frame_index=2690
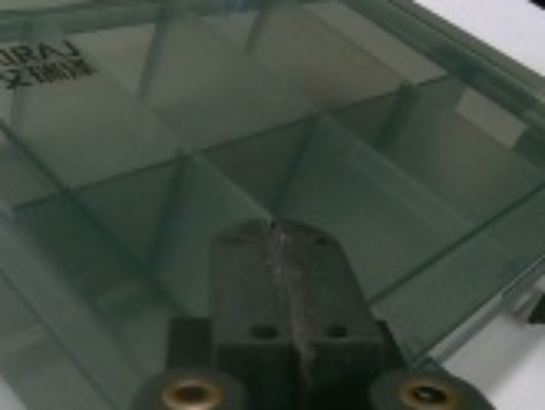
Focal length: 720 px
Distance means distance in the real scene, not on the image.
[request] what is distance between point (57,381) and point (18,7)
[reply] 3.9 in.
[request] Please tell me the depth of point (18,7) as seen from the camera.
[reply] 7.0 in.
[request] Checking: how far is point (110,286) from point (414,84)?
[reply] 5.8 in.
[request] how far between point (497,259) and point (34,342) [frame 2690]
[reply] 3.9 in.
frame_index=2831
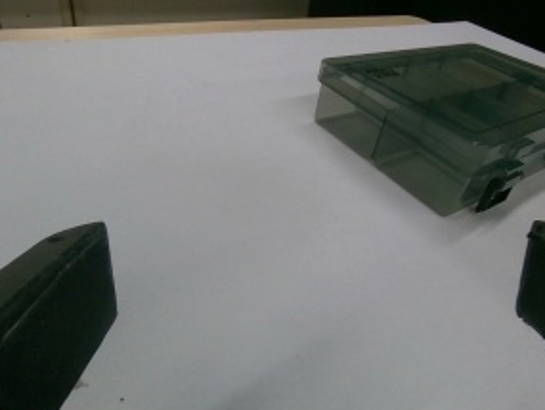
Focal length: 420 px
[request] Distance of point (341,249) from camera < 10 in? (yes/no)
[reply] Yes.
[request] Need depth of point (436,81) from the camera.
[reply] 12.2 in.
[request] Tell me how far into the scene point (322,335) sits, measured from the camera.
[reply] 6.7 in.
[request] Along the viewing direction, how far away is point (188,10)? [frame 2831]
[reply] 61.2 in.
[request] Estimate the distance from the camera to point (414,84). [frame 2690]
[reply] 9.2 in.
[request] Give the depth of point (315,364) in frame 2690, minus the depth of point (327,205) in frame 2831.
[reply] -6.3 in.
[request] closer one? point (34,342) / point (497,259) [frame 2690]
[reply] Point (34,342).
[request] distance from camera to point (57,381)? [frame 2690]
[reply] 5.2 in.
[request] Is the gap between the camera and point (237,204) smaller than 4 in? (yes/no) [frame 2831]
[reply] No.
